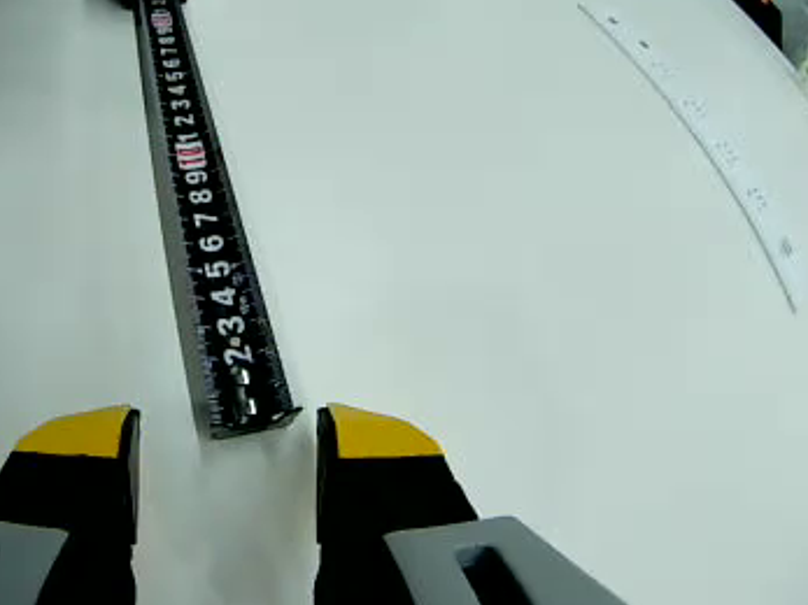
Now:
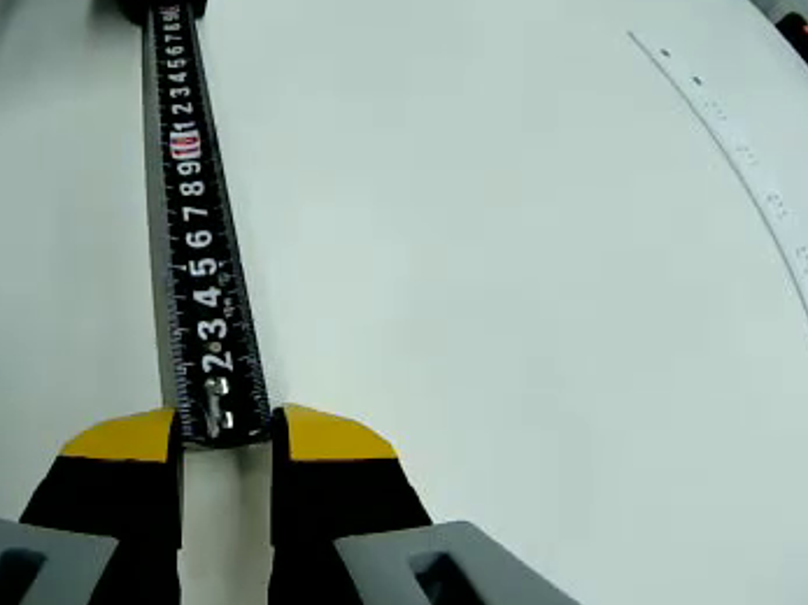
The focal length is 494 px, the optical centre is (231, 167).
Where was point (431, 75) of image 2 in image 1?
[398, 47]
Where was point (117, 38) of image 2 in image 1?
[111, 28]
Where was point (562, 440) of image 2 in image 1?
[540, 353]
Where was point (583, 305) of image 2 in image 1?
[547, 238]
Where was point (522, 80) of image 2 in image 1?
[481, 49]
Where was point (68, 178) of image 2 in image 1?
[80, 145]
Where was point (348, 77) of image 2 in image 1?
[323, 51]
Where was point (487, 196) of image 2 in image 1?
[454, 147]
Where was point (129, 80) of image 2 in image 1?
[127, 59]
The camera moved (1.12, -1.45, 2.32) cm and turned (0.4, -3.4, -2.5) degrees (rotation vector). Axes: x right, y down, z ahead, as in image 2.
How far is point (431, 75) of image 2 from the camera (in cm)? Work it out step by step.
Same point in image 1: (398, 47)
Lens distortion: too large to triangulate
Depth by eye: about 22.5 cm
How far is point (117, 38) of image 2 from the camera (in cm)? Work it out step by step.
Same point in image 1: (111, 28)
Lens distortion: too large to triangulate
Depth by eye: about 24.2 cm
